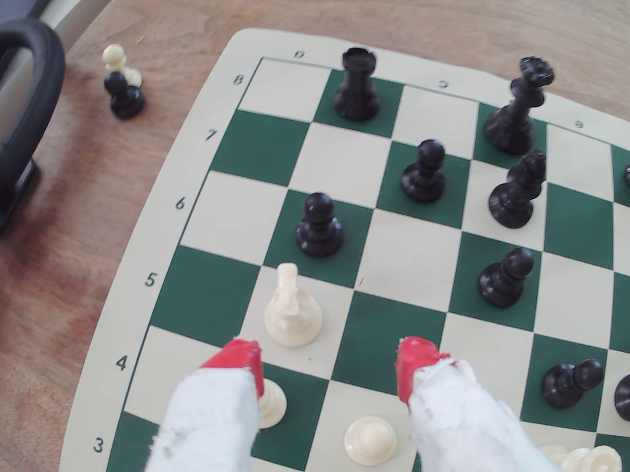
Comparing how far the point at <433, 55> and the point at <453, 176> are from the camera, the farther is the point at <433, 55>.
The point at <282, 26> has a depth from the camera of 28.0 cm.
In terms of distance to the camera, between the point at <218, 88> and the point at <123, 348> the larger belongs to the point at <218, 88>.
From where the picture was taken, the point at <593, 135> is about 24.5 cm away.
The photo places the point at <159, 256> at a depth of 21.7 cm.
